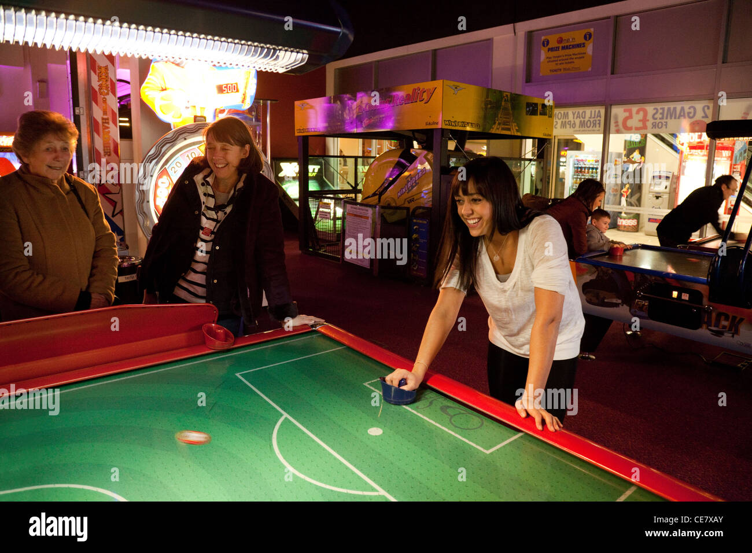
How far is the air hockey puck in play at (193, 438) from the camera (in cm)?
144.6
